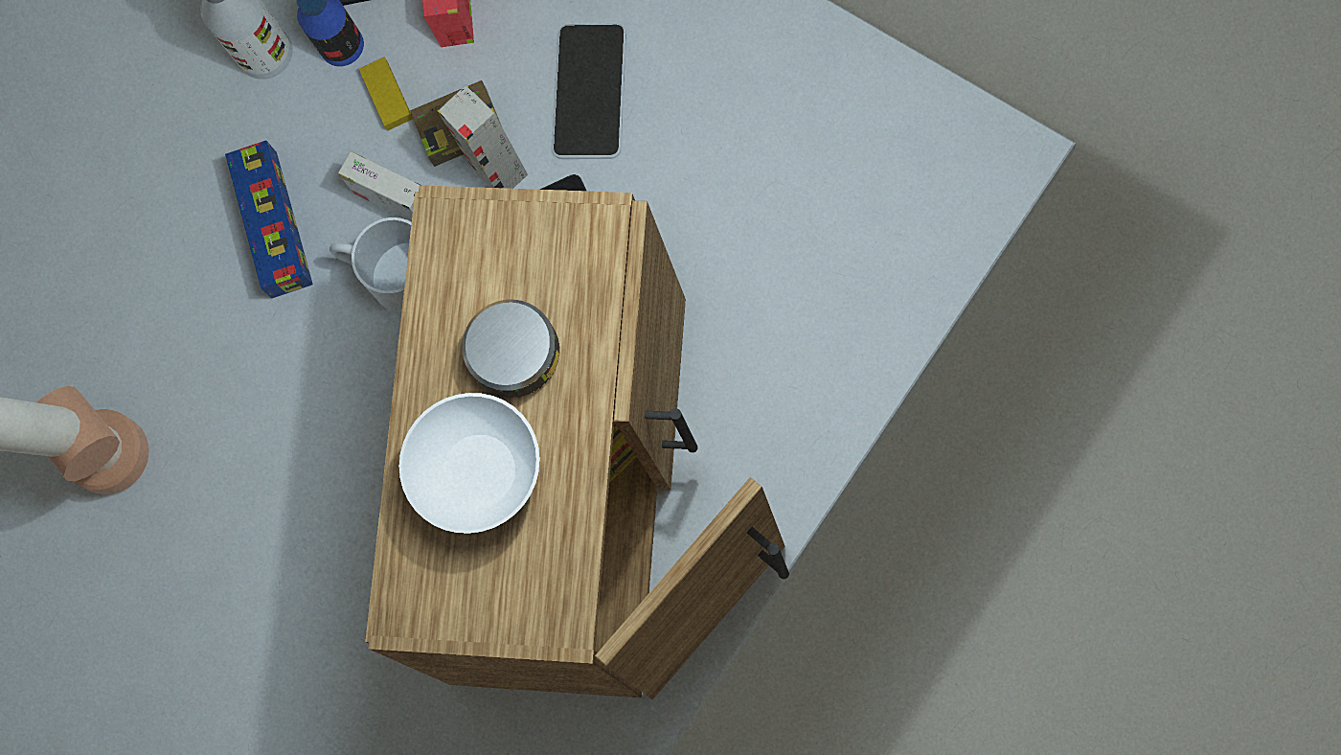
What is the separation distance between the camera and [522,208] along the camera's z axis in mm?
1923

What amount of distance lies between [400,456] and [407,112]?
0.599 metres

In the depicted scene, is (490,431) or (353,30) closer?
(490,431)

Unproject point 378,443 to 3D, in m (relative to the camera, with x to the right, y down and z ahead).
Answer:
(-0.315, 0.071, 2.232)

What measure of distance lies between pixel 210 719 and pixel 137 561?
192 millimetres

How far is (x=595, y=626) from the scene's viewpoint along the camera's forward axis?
1821mm

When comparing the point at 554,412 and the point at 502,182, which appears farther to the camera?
the point at 502,182

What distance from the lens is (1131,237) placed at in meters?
2.977

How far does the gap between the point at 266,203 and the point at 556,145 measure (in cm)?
32.5

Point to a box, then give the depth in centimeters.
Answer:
(482,140), 213.2 centimeters

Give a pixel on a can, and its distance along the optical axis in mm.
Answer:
(511, 348), 1854 mm

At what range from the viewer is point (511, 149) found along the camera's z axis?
7.231 feet

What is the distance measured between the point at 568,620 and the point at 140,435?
65.6 centimetres

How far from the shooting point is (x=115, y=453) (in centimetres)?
221.4

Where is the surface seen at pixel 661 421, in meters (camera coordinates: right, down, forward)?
(-0.009, 0.044, 2.079)

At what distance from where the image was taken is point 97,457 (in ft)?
7.070

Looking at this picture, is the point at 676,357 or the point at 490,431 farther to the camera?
the point at 676,357

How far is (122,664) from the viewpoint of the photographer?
7.236 ft

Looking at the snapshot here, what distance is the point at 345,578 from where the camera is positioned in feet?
7.217
